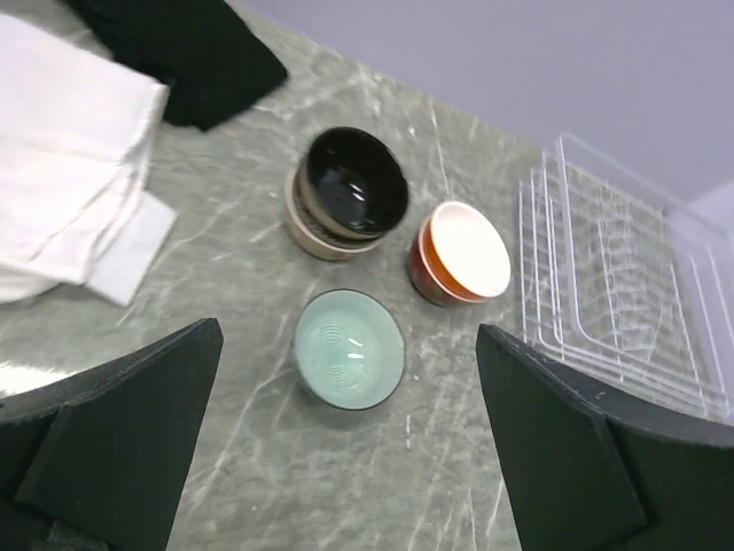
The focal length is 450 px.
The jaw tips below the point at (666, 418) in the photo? No.
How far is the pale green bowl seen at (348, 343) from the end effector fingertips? Distance from the claw tips to the pale green bowl seen at (348, 343) is estimated at 29.8 centimeters.
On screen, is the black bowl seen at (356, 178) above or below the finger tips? In the image, the black bowl seen at (356, 178) is above the finger tips.
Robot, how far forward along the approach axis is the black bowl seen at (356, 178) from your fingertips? Moving straight along its axis, the tool tip reaches the level of the black bowl seen at (356, 178) after 29.5 centimeters.
